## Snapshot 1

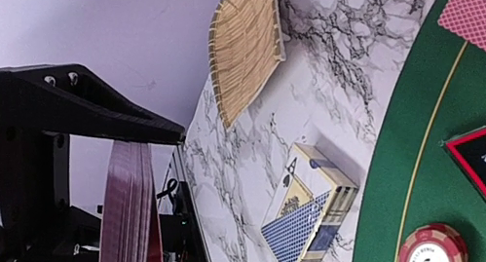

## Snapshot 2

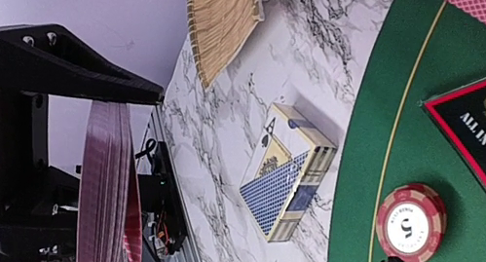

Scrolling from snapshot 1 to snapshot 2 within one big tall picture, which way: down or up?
Down
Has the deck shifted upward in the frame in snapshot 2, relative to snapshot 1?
Yes
